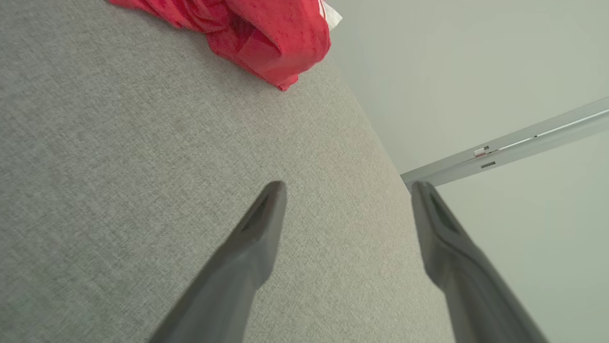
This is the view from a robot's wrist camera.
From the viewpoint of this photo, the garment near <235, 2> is 20.1 cm away.
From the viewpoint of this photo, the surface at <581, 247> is 78.2 cm away.
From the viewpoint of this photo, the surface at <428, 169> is 82.1 cm away.
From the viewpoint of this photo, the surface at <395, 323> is 30.7 cm away.
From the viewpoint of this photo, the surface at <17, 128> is 14.2 cm away.
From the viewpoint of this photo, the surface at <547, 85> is 63.1 cm away.
